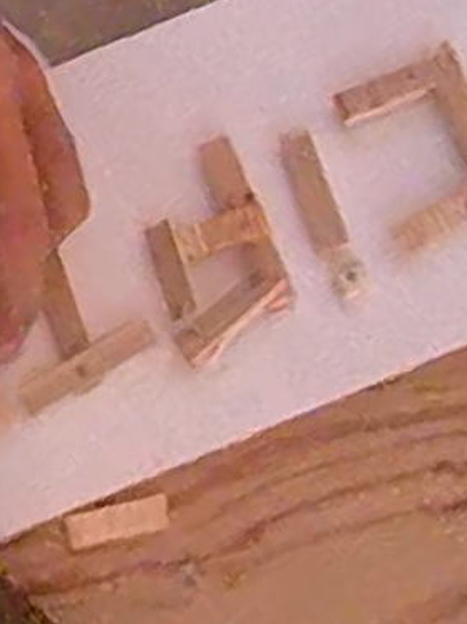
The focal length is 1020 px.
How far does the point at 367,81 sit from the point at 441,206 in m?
0.050

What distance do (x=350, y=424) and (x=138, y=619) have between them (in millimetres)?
94

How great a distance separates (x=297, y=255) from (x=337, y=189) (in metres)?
0.026

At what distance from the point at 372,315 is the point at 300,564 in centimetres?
8.5

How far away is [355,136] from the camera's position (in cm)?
34.7

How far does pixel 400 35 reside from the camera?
0.350m

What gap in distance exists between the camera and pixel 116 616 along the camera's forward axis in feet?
1.134

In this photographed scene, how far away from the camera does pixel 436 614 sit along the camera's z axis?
347 mm

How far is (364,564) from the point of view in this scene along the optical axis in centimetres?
34.9

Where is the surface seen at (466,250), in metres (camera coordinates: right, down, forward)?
(0.076, -0.021, 0.341)

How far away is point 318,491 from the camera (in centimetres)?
35.1

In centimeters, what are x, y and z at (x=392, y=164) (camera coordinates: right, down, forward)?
(5.4, -5.0, 34.5)

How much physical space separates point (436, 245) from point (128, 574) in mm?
148

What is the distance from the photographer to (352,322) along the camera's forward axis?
13.54 inches

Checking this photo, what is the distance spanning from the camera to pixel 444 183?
0.344 metres

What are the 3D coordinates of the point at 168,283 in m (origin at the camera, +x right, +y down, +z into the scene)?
(-0.022, -0.010, 0.343)

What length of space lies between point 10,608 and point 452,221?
0.192 m

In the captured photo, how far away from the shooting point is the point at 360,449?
0.350 meters
